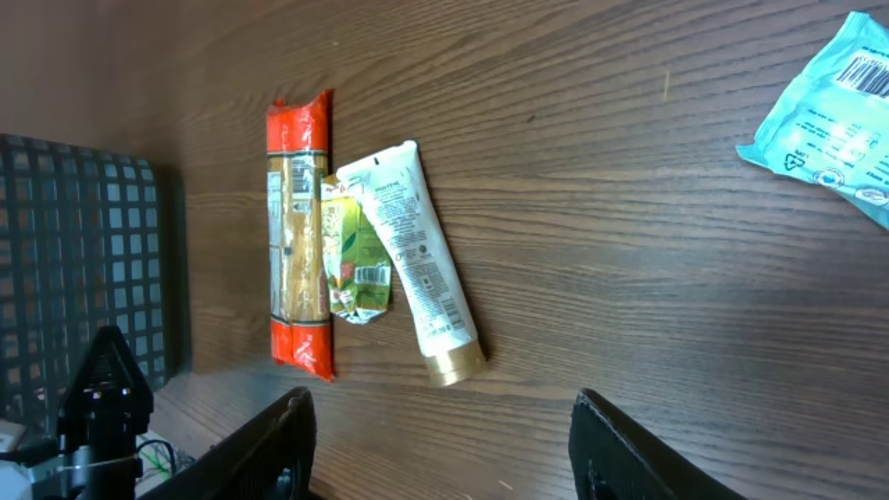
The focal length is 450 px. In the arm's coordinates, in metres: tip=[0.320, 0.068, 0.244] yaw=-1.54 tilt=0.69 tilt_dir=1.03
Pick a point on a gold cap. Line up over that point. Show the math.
Gold cap: at (456, 365)
Going straight down, the gripper lands at: (655, 278)
Gap right in the picture ~ -0.132 m
Gap up in the picture ~ -0.075 m
Picture right, in the arm's axes = (cos(yaw), sin(yaw)) = (cos(-1.54), sin(-1.54)) = (0.031, -1.000)
Picture up, in the arm's axes = (-sin(yaw), cos(yaw)) = (1.000, 0.031)
Move = gap right * picture right + gap up * picture up = -0.132 * (0.031, -1.000) + (-0.075) * (1.000, 0.031) = (-0.079, 0.130) m
Target = tip + move = (0.320, 0.068) + (-0.079, 0.130) = (0.241, 0.198) m
Length of the move = sqrt((-0.079)**2 + 0.130**2) = 0.152 m
Already lined up (within 0.02 m)? 0.152 >= 0.02, so no
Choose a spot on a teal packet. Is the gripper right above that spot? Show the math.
Teal packet: at (831, 114)
Going straight down, the gripper lands at: (655, 278)
Gap right in the picture ~ 0.083 m
Gap up in the picture ~ 0.093 m
Picture right, in the arm's axes = (cos(yaw), sin(yaw)) = (cos(-1.54), sin(-1.54)) = (0.031, -1.000)
Picture up, in the arm's axes = (-sin(yaw), cos(yaw)) = (1.000, 0.031)
Move = gap right * picture right + gap up * picture up = 0.083 * (0.031, -1.000) + 0.093 * (1.000, 0.031) = (0.096, -0.080) m
Target = tip + move = (0.320, 0.068) + (0.096, -0.080) = (0.416, -0.012) m
Length of the move = sqrt(0.096**2 + (-0.080)**2) = 0.125 m
Lined up (within 0.02 m)? 0.125 >= 0.02, so no
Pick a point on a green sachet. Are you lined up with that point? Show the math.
Green sachet: at (353, 257)
Going straight down, the gripper lands at: (655, 278)
Gap right in the picture ~ -0.250 m
Gap up in the picture ~ 0.001 m
Picture right, in the arm's axes = (cos(yaw), sin(yaw)) = (cos(-1.54), sin(-1.54)) = (0.031, -1.000)
Picture up, in the arm's axes = (-sin(yaw), cos(yaw)) = (1.000, 0.031)
Move = gap right * picture right + gap up * picture up = -0.250 * (0.031, -1.000) + 0.001 * (1.000, 0.031) = (-0.007, 0.250) m
Target = tip + move = (0.320, 0.068) + (-0.007, 0.250) = (0.313, 0.318) m
Length of the move = sqrt((-0.007)**2 + 0.250**2) = 0.250 m
Lined up (within 0.02 m)? 0.250 >= 0.02, so no
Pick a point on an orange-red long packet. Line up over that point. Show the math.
Orange-red long packet: at (297, 228)
Going straight down, the gripper lands at: (655, 278)
Gap right in the picture ~ -0.343 m
Gap up in the picture ~ 0.026 m
Picture right, in the arm's axes = (cos(yaw), sin(yaw)) = (cos(-1.54), sin(-1.54)) = (0.031, -1.000)
Picture up, in the arm's axes = (-sin(yaw), cos(yaw)) = (1.000, 0.031)
Move = gap right * picture right + gap up * picture up = -0.343 * (0.031, -1.000) + 0.026 * (1.000, 0.031) = (0.015, 0.344) m
Target = tip + move = (0.320, 0.068) + (0.015, 0.344) = (0.335, 0.412) m
Length of the move = sqrt(0.015**2 + 0.344**2) = 0.344 m
Already lined up (within 0.02 m)? 0.344 >= 0.02, so no
